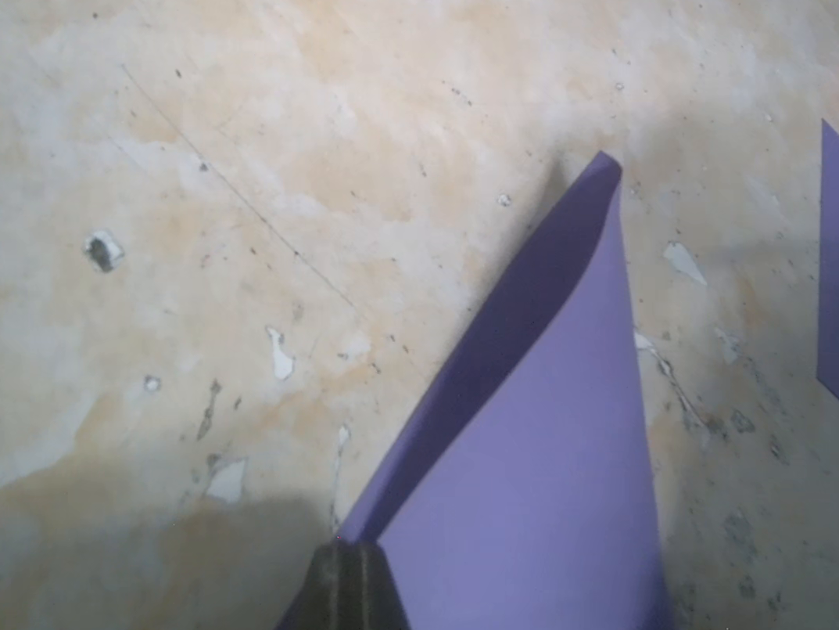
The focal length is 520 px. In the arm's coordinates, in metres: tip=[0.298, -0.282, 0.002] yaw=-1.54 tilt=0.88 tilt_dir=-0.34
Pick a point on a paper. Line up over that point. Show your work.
Paper: at (523, 451)
Going straight down, the gripper lands at: (353, 567)
Offset right in the picture ~ 0.037 m
Offset up in the picture ~ 0.019 m
Picture right, in the arm's axes = (cos(yaw), sin(yaw)) = (cos(-1.54), sin(-1.54)) = (0.031, -1.000)
Picture up, in the arm's axes = (-sin(yaw), cos(yaw)) = (1.000, 0.031)
Move = offset right * picture right + offset up * picture up = 0.037 * (0.031, -1.000) + 0.019 * (1.000, 0.031) = (0.020, -0.036) m
New position = tip + move = (0.298, -0.282) + (0.020, -0.036) = (0.318, -0.318) m
Length of the move = sqrt(0.020**2 + (-0.036)**2) = 0.041 m
Lined up to begin with (within 0.02 m)? 0.041 >= 0.02, so no
